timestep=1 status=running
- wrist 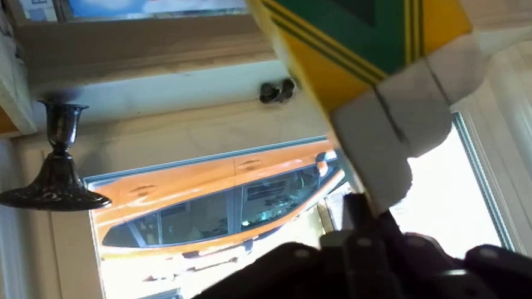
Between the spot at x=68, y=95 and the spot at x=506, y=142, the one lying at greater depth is the spot at x=506, y=142.
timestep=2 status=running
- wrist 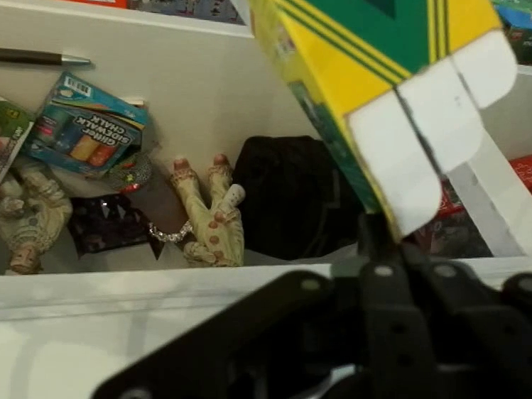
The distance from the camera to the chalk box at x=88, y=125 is 51.0 cm.
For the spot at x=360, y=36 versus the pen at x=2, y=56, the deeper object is the pen at x=2, y=56.
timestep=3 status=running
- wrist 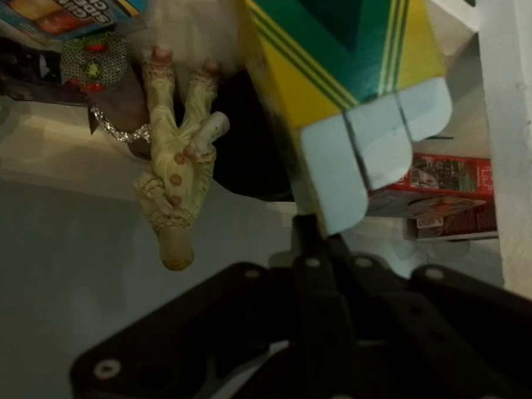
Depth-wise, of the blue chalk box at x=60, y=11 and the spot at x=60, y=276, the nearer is the blue chalk box at x=60, y=11.
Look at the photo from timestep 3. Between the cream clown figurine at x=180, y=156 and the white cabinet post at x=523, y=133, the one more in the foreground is the white cabinet post.
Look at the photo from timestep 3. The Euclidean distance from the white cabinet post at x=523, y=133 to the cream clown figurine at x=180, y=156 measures 25.4 cm.
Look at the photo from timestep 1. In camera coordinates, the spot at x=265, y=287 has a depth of 10.3 cm.
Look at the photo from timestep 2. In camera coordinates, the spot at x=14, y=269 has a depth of 52.0 cm.
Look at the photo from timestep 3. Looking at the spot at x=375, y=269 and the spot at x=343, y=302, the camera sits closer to the spot at x=343, y=302.
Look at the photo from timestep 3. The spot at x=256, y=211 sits 67.7 cm from the camera.
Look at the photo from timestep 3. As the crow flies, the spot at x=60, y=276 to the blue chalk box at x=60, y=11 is 32.4 cm.
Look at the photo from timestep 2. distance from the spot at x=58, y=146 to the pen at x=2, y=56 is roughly 10.0 cm
